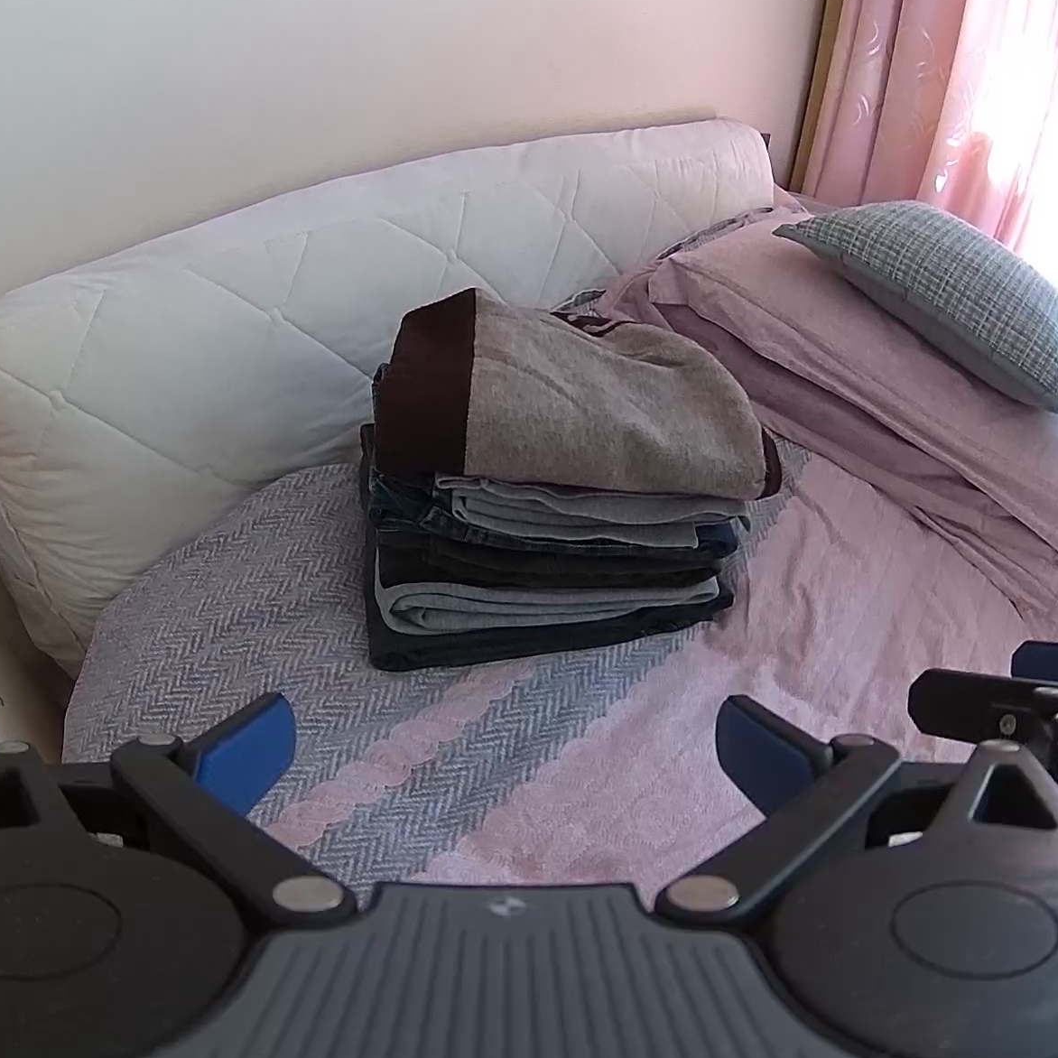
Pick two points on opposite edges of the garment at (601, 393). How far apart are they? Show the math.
True size ≈ 28.1 cm
Endpoints: (376, 377), (750, 405)
Size in pixels = √((750 − 376)² + (405 − 377)²) = 375 px
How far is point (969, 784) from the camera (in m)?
0.07
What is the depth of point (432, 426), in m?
0.45
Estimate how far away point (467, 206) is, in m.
0.70
